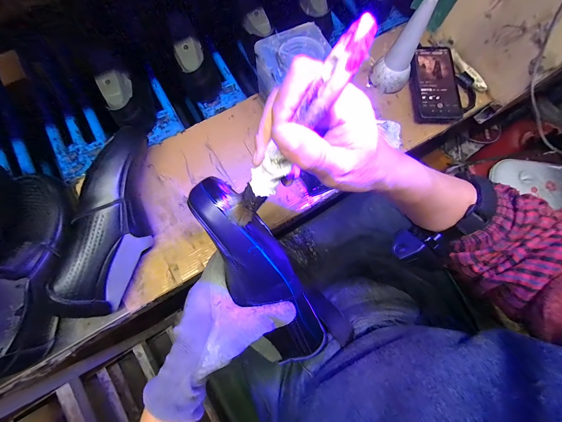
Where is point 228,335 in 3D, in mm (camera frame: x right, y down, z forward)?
(-49, 115, 220)

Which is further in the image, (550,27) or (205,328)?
(550,27)

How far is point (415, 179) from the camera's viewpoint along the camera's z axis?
20.3 cm

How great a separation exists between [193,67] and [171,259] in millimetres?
320

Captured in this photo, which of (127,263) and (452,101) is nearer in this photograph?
(127,263)

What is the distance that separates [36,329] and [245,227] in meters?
0.358

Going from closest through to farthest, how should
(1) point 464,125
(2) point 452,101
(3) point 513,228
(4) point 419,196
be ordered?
(4) point 419,196 < (3) point 513,228 < (2) point 452,101 < (1) point 464,125

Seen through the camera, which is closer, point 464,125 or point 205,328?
point 205,328

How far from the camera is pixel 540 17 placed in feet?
1.134

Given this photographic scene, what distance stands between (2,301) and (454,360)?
49.8 centimetres

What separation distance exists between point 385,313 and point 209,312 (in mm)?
279

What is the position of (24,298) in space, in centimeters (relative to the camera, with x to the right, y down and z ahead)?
(-33.7, 11.5, 31.2)

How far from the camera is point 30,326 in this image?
0.315 m

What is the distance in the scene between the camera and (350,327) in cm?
35.2

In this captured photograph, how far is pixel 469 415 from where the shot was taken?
0.567 feet

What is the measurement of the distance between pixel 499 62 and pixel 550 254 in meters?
0.399

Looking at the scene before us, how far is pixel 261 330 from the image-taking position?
0.729ft

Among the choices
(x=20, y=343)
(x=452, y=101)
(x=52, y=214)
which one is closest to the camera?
(x=20, y=343)

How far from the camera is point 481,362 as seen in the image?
200 mm

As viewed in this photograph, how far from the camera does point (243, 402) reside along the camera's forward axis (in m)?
0.440

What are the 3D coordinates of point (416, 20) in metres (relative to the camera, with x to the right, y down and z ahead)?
(0.198, -0.278, 0.347)

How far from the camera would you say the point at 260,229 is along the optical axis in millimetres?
218

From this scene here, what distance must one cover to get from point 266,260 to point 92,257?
25.1 centimetres
